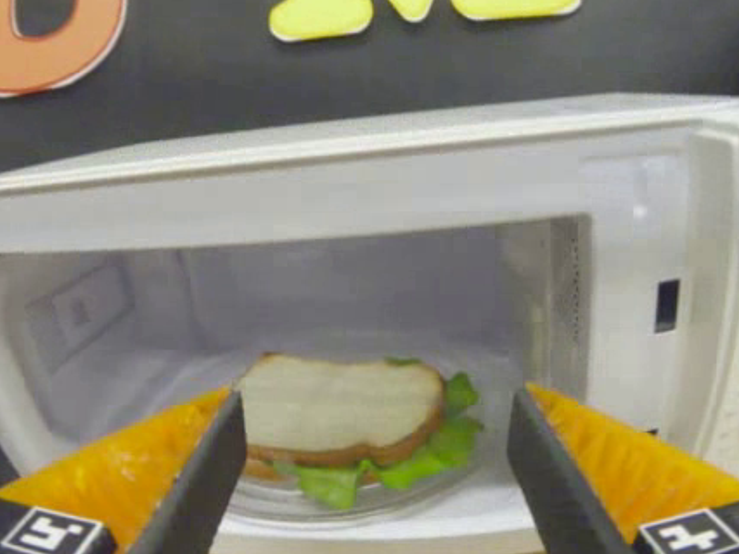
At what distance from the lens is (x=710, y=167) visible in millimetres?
156

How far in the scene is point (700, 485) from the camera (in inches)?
3.60

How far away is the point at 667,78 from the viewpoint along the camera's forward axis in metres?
0.516

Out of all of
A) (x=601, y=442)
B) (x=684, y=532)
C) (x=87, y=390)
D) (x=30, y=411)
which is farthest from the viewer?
(x=87, y=390)

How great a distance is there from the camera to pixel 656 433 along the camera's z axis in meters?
0.214

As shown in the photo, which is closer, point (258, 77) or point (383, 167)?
point (383, 167)

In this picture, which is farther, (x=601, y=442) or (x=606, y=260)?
(x=606, y=260)

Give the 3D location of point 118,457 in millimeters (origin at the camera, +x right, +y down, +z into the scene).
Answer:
(-56, 49, 111)

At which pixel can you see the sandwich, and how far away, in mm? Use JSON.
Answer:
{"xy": [347, 421], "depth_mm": 313}

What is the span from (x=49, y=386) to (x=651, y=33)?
0.667 m

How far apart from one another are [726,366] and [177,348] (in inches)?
16.05

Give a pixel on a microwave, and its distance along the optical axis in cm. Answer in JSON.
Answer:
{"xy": [738, 239], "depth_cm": 15.0}

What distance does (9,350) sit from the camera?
240mm

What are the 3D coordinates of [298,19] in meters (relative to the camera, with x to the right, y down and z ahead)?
(-0.078, -0.310, 0.531)

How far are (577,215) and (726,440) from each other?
12.1 cm

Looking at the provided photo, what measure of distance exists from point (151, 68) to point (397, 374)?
1.504 ft

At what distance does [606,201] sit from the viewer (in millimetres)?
177

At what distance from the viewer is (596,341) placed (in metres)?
0.203

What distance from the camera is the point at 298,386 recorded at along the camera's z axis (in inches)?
14.15
